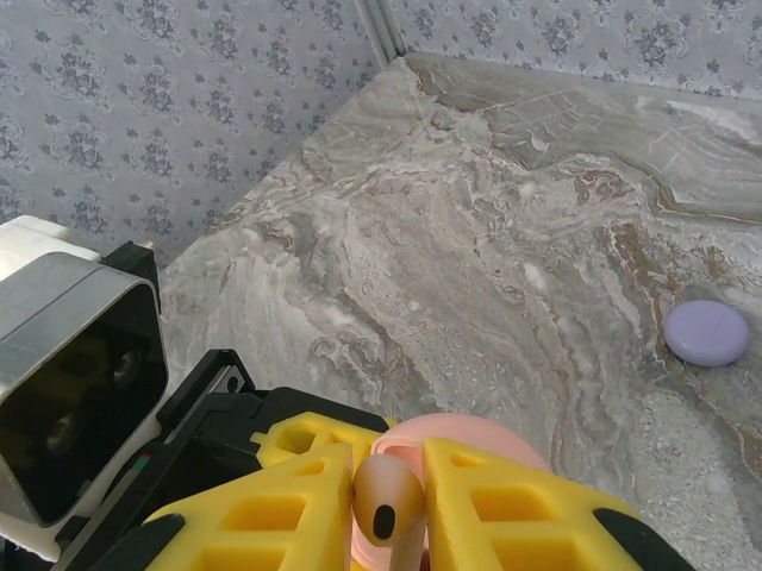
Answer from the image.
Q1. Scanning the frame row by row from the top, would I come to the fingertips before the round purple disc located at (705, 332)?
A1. No.

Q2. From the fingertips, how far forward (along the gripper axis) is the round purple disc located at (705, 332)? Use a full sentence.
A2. Along the tool axis, the round purple disc located at (705, 332) sits beyond the tool tip by 20.3 centimeters.

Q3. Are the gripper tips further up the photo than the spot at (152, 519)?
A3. Yes.

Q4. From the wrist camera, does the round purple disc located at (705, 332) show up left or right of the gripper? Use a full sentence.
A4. In this image, the round purple disc located at (705, 332) sits on the gripper's right.

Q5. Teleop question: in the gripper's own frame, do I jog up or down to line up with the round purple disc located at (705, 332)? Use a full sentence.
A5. To aim directly at the round purple disc located at (705, 332), the end effector must shift, in its own frame, down.

